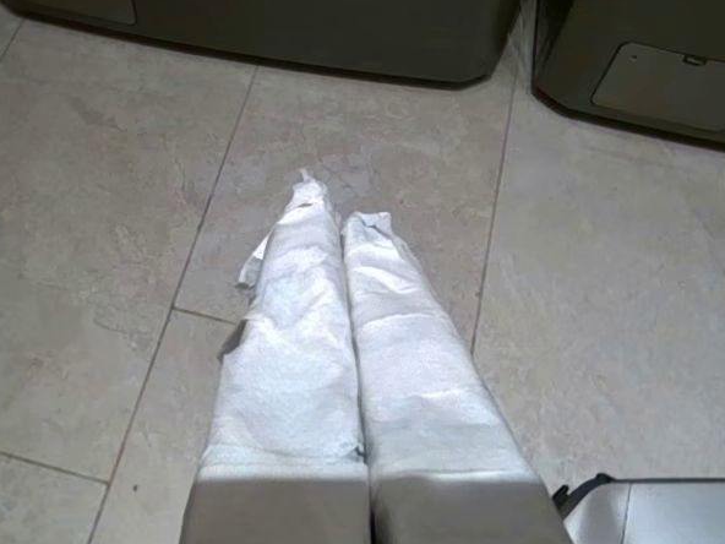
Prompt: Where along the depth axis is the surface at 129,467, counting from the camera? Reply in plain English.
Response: Looking through the camera, the surface at 129,467 is about 0.853 metres away.

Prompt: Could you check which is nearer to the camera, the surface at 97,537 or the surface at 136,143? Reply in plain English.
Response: Between the surface at 97,537 and the surface at 136,143, the one that comes first in depth is the surface at 97,537.

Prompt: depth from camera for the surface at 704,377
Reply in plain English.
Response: The camera's distance to the surface at 704,377 comes out to 0.964 metres.

